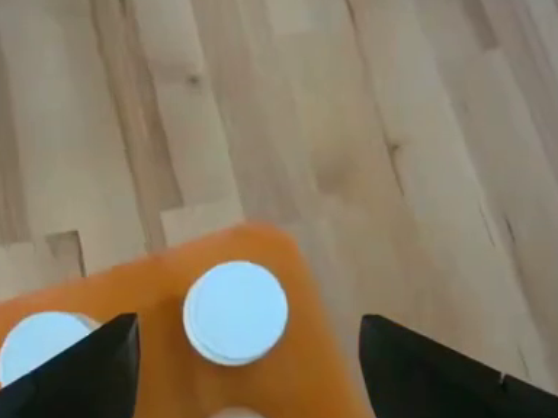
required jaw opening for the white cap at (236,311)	3.7 centimetres
